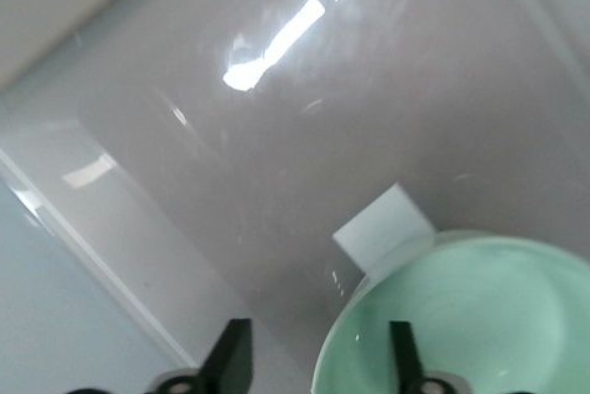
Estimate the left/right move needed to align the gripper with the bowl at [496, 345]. right by 8 centimetres
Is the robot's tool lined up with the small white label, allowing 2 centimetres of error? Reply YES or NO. NO
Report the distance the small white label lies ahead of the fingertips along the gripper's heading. 4 centimetres
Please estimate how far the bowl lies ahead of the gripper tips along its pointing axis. 5 centimetres
